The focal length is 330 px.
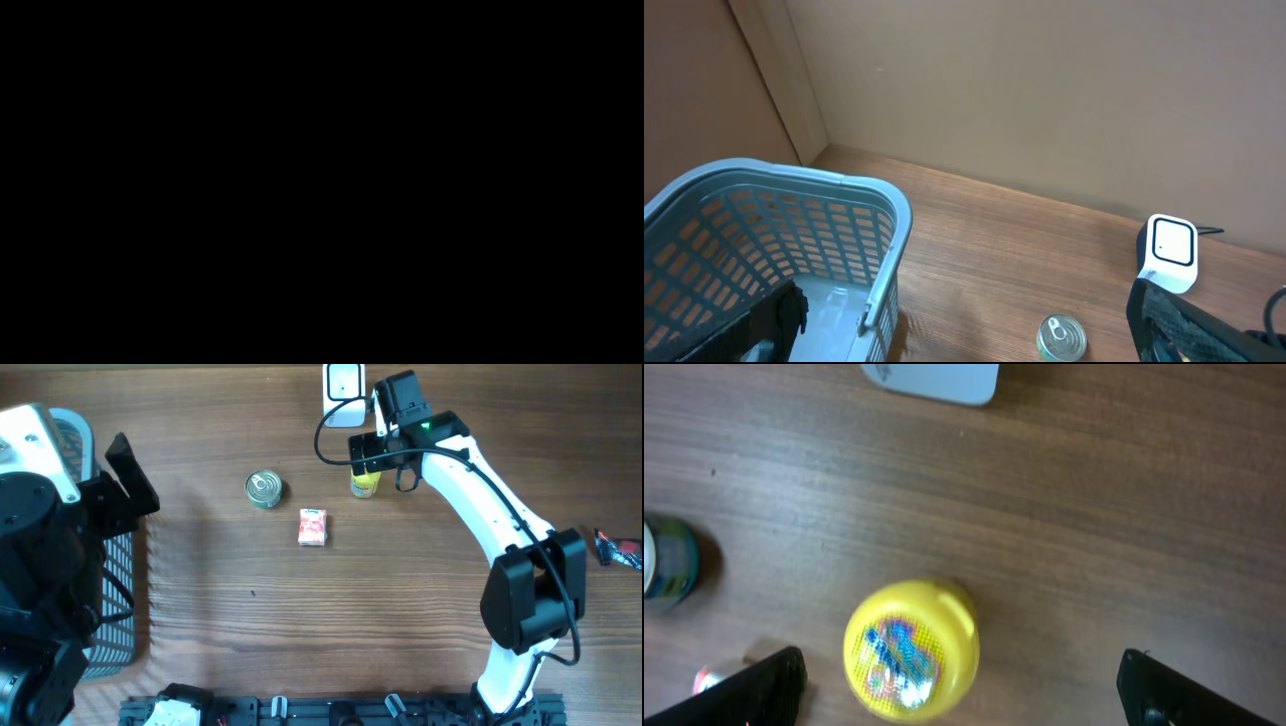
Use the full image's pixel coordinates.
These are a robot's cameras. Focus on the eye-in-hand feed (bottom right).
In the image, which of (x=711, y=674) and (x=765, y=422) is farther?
(x=765, y=422)

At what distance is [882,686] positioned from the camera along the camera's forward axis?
0.421 feet

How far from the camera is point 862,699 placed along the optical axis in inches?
5.26

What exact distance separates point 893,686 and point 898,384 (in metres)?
0.18

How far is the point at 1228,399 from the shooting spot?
0.22 m

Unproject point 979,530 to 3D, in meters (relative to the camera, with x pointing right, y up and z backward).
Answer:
(0.012, 0.009, -0.224)

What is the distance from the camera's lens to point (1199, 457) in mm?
221

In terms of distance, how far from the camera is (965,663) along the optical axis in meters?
0.13

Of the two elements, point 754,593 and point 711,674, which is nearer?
point 711,674

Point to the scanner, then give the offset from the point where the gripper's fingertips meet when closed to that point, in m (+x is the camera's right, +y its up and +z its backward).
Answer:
[935,378], offset (-0.016, 0.136, -0.103)

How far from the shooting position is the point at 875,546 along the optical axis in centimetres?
22.7

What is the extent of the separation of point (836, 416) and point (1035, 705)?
24.4cm

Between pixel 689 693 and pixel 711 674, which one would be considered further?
pixel 689 693

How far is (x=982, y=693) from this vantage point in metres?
0.22

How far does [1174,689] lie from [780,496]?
0.816ft

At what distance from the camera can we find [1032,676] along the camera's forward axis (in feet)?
0.71

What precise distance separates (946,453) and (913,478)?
0.03m

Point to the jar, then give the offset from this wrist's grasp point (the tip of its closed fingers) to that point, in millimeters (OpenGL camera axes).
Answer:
(911, 649), offset (-19, -6, -30)

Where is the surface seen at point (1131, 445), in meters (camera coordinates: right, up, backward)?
(0.117, 0.069, -0.224)
